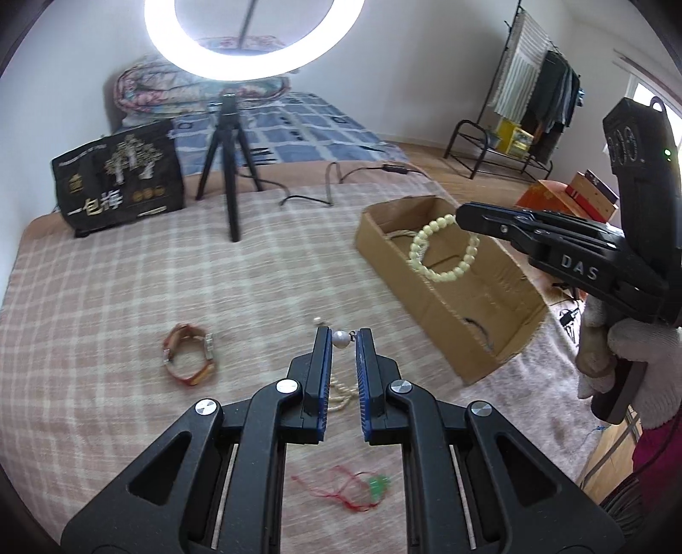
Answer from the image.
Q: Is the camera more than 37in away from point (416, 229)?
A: no
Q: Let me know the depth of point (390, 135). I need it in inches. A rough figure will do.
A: 70in
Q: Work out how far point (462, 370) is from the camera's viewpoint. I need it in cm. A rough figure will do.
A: 25cm
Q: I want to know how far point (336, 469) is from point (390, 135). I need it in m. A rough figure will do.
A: 2.02m
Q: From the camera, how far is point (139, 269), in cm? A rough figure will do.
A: 27cm
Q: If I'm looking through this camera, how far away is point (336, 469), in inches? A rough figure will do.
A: 7in
